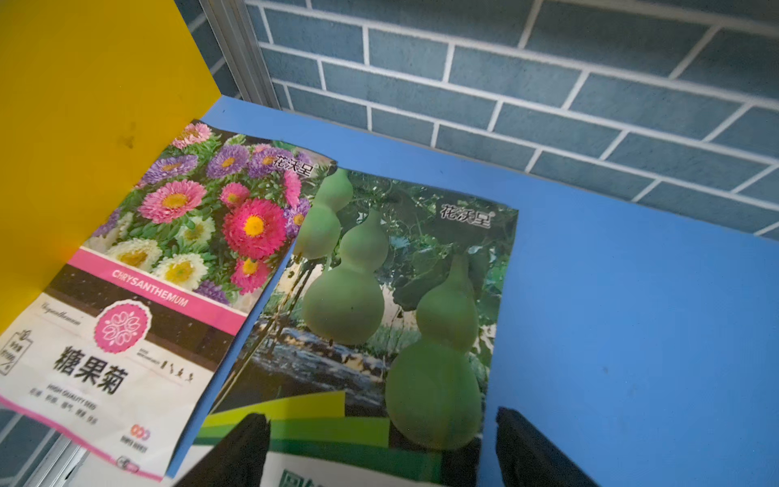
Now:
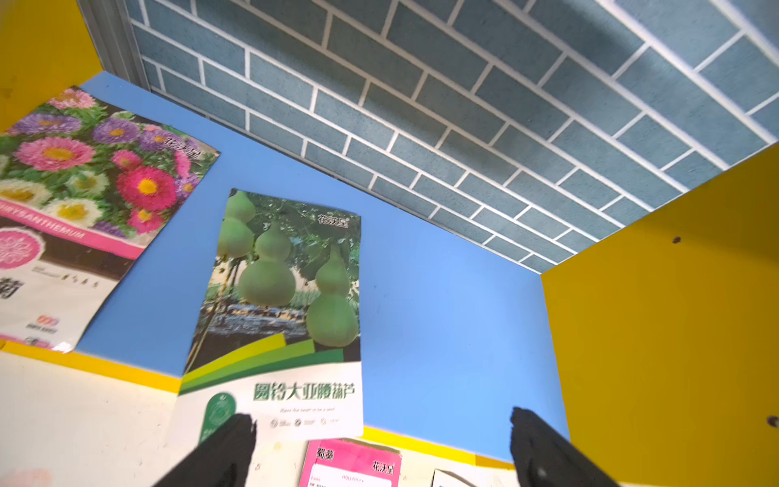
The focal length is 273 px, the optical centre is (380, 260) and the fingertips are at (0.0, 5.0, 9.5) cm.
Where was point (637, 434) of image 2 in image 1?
out of view
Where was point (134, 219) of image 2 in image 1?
[238, 273]
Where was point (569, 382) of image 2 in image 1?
out of view
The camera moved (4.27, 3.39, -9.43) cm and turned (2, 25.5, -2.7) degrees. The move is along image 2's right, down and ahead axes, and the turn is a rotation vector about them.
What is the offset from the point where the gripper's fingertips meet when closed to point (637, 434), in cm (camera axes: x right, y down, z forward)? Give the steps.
Same point in image 1: out of view, so can't triangulate
Depth by eye ≈ 20.8 cm
Right of the camera ≈ 19.7 cm
Down from the camera ≈ 12.4 cm
From the fingertips = (right, down, depth) − fingertips = (19.7, 12.4, 20.8) − (0.0, 5.0, 9.5) = (19.7, 7.4, 11.3) cm
Between the fingers? no
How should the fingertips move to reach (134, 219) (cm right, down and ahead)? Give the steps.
Same point in image 1: (238, 273)
Lens distortion: small
With the camera's turn undone = (238, 273) rotated by (-2, -25.5, 2.7) degrees = (16, 277)
Disparity in x = 16 − 134 = -118 px
Pixels from centre = 16 − 380 = -364 px
Depth = (focal length × move right − pixels from centre × move ahead) / disparity = (273 × 4.27 − (-364) × (-9.43)) / (-118) = (1165.71 − 3432.52) / (-118) = -2266.81 / (-118) = 19.2 cm
Right of the camera = (x − centre x) × depth / focal length = (134 − 380) × 19.2 / 273 = -17.3 cm
Down from the camera = (y − centre y) × depth / focal length = (219 − 260) × 19.2 / 273 = -2.9 cm
From the fingertips = (right, down, depth) − fingertips = (-17.3, -2.9, 19.2) − (0.0, 5.0, 9.5) = (-17.3, -7.9, 9.7) cm
Between the fingers? no
